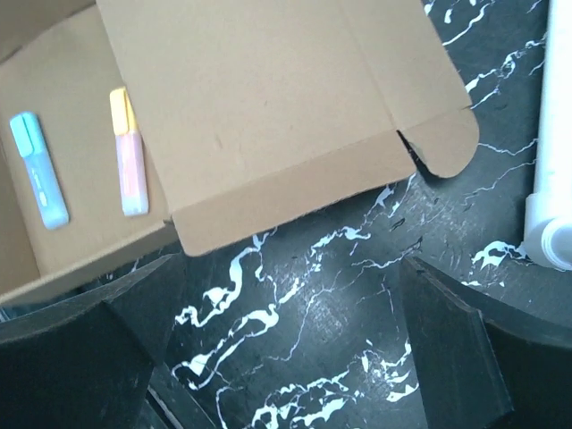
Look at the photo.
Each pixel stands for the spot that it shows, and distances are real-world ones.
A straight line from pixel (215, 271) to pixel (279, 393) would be 11.5 cm long.
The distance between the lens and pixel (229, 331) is 33.4 cm.
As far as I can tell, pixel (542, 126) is 26.0 cm from the camera.
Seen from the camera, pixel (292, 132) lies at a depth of 29.2 cm.
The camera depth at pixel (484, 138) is 28.7 cm.
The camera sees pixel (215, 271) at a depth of 34.1 cm.
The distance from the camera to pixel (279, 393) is 31.8 cm.
